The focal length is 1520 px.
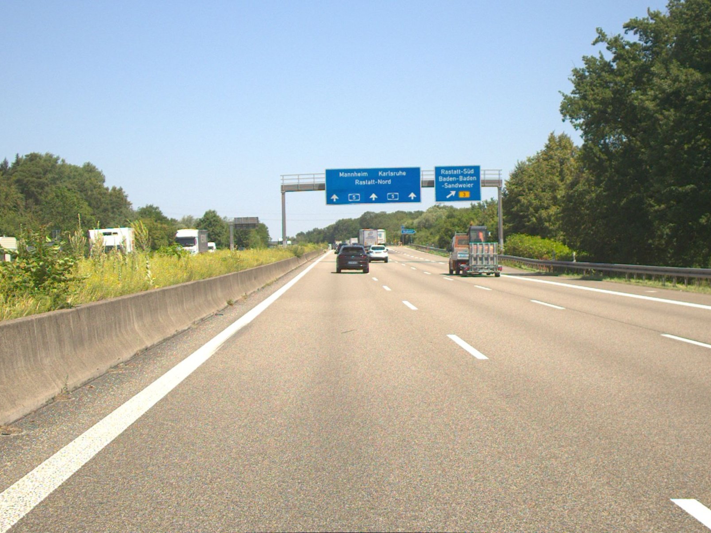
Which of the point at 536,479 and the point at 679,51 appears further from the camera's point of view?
the point at 679,51

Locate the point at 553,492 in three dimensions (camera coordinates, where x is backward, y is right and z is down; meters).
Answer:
(-9.61, 1.24, 1.42)

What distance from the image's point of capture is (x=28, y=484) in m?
9.78

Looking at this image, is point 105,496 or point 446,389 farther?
point 446,389

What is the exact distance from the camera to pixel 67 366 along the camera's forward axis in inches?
626

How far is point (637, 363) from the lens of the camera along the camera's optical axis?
20.3 metres

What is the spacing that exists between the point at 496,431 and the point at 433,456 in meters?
1.78

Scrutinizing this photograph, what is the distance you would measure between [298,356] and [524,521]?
12863 millimetres

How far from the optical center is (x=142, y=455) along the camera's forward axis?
11.3 metres

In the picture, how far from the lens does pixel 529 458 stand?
11165 mm

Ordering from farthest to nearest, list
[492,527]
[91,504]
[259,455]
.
[259,455], [91,504], [492,527]

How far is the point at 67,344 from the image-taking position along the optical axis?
53.1 feet

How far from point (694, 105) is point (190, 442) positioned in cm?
6588

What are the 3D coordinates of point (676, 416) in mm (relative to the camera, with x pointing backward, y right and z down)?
(-13973, 2939, 1367)

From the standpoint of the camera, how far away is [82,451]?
37.4 ft

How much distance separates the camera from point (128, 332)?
67.4 feet

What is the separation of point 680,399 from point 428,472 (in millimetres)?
5856

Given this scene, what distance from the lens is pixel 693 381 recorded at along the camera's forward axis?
17522mm

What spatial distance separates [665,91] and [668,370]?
54.8m

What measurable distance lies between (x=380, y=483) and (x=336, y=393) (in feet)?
20.0

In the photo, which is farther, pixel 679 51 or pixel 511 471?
pixel 679 51

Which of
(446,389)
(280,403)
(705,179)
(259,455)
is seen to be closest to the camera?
(259,455)

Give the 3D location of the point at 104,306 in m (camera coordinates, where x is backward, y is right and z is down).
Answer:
(-18.81, -3.10, 0.49)
